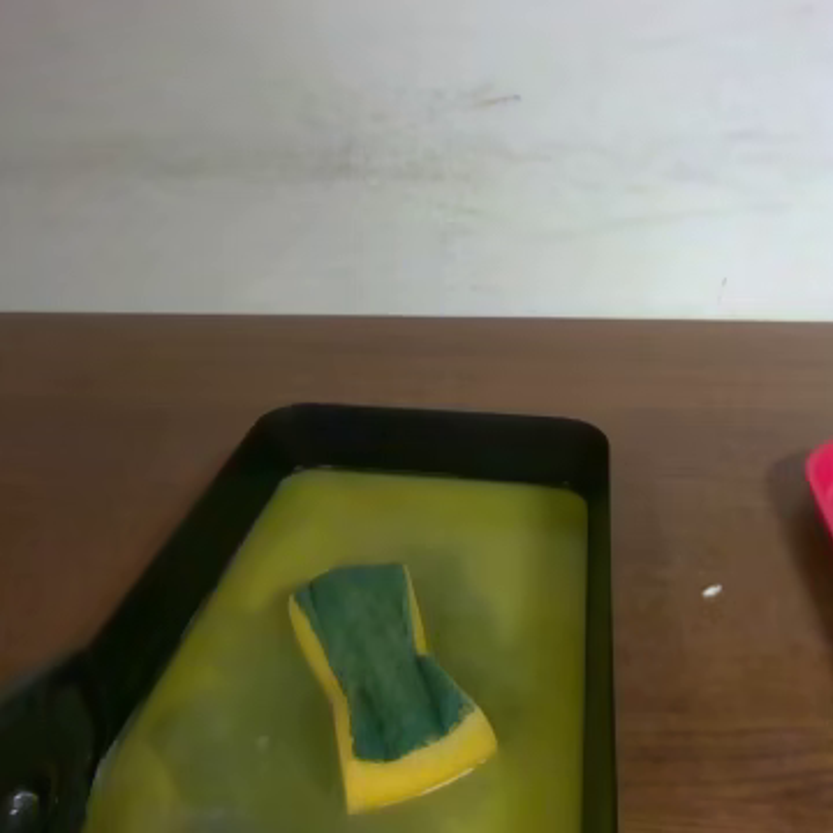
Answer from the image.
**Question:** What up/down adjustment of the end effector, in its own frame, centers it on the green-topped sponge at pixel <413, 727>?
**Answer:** 13.1 cm down.

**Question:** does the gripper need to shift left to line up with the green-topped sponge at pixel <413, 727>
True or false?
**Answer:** True.

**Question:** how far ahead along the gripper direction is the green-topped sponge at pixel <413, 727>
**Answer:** The green-topped sponge at pixel <413, 727> is 10.8 cm ahead.

